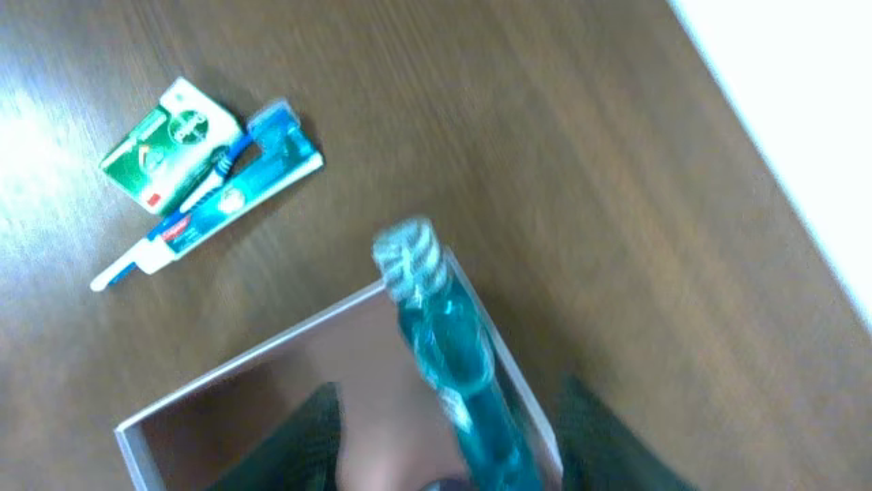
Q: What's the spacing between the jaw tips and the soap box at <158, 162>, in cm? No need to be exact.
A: 30 cm in a straight line.
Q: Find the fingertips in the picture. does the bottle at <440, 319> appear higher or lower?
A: The bottle at <440, 319> is higher in the picture.
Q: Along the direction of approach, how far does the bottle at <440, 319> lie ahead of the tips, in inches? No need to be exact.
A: Close to 4 in.
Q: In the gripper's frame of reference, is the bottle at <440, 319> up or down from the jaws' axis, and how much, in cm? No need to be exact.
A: It's 5 cm down.
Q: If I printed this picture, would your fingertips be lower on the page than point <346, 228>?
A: Yes.
